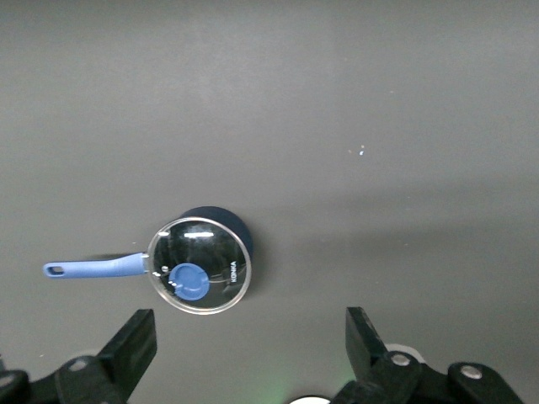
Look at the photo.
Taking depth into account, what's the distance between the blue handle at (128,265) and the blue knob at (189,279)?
roughly 5.5 inches
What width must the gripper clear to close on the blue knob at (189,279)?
roughly 2.3 inches
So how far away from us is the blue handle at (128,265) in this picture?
roughly 21.5 inches
